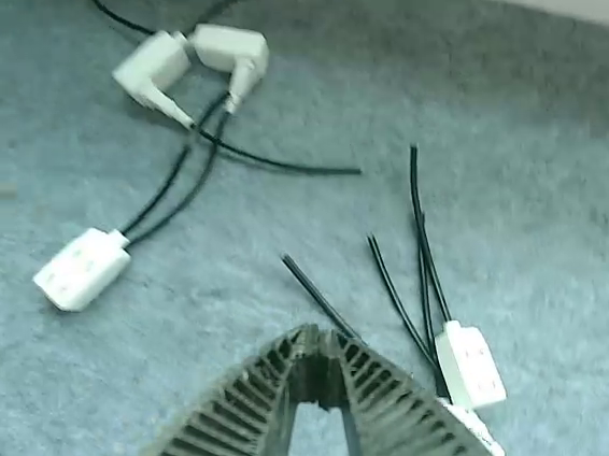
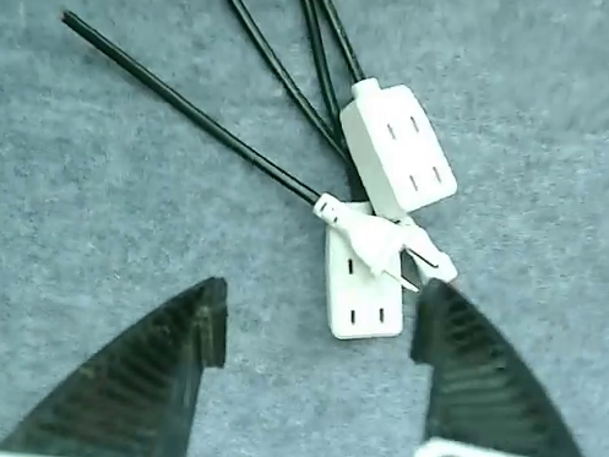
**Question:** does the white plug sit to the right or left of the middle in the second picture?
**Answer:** Right

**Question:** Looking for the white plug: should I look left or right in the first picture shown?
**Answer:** Left

